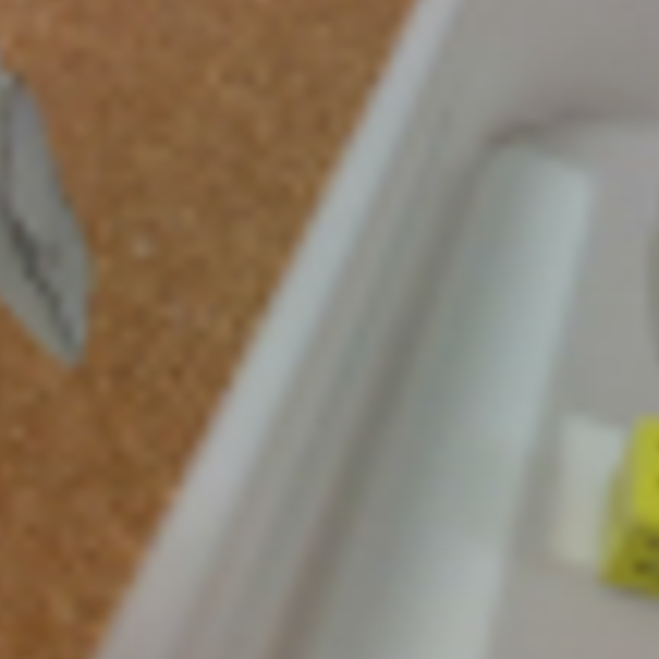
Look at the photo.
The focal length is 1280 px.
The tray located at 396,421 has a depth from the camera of 38 centimeters.
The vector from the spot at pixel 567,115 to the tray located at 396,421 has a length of 16 centimeters.
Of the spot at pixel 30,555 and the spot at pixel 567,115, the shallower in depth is the spot at pixel 30,555.
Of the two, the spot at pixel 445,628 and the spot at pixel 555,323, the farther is the spot at pixel 555,323.
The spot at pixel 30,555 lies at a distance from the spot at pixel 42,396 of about 5 centimeters.
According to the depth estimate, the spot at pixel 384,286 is 36 centimeters from the camera.
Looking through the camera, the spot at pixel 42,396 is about 36 centimeters away.
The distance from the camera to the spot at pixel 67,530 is 34 centimeters.
